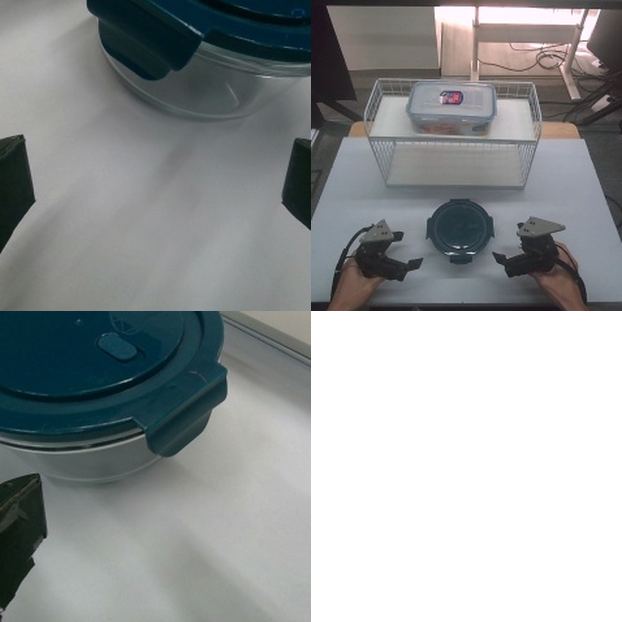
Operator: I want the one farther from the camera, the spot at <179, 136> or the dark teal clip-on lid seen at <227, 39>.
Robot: spot at <179, 136>
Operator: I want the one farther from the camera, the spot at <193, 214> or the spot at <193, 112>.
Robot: spot at <193, 112>
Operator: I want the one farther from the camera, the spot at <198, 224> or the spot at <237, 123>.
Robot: spot at <237, 123>
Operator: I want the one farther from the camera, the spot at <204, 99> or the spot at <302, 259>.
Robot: spot at <204, 99>
